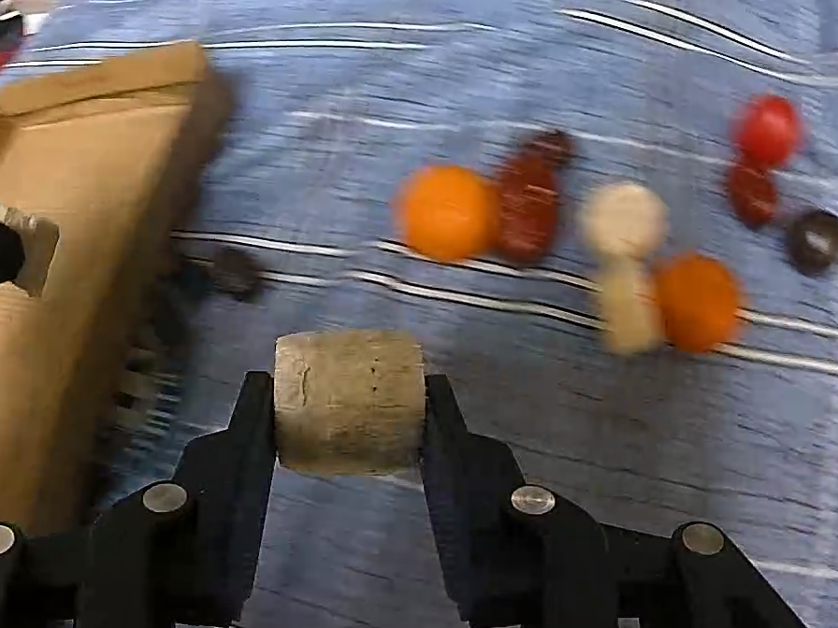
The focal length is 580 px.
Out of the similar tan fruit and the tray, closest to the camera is the similar tan fruit.
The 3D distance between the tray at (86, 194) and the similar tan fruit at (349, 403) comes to 252 millimeters.
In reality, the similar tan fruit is 30 millimeters wide.
